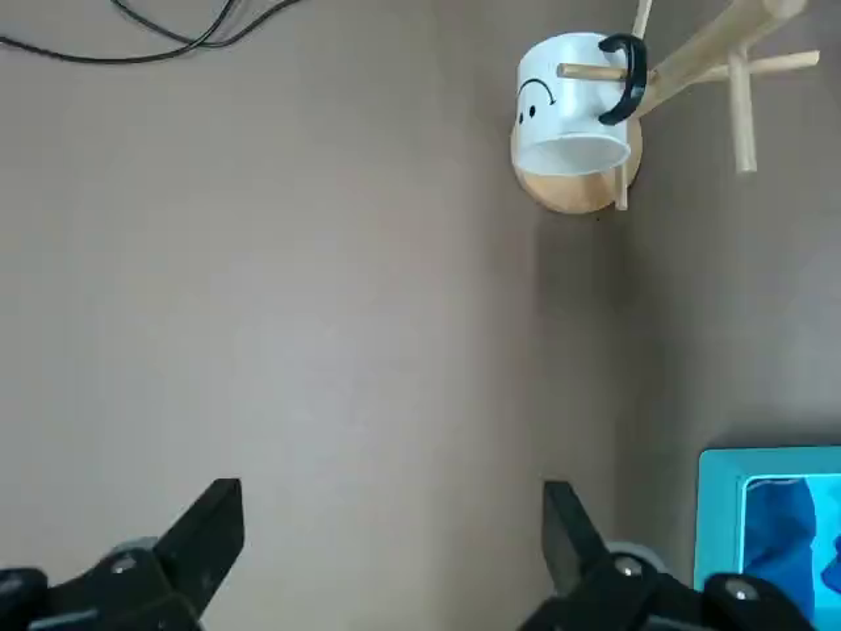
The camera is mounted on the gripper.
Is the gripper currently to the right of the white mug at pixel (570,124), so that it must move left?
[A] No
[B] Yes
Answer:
[A]
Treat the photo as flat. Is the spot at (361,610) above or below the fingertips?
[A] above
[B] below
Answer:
[B]
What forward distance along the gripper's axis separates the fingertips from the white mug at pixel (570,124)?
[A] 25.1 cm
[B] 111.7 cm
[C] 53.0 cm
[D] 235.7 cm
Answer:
[A]
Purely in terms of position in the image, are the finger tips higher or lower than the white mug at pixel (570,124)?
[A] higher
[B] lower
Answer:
[B]
